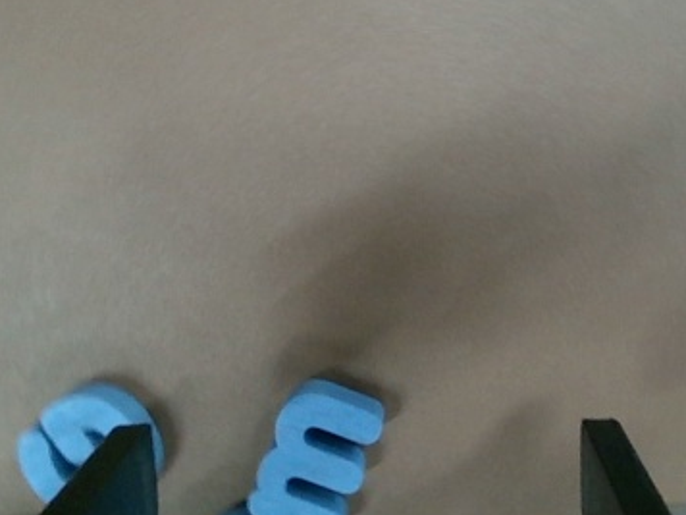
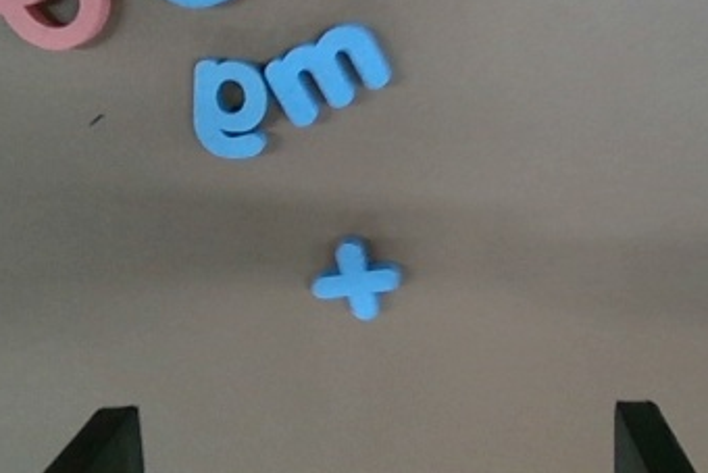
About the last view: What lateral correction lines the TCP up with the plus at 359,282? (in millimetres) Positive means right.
-13

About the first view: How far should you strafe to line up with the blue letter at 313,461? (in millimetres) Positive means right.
-14

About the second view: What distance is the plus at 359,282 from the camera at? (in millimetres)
282

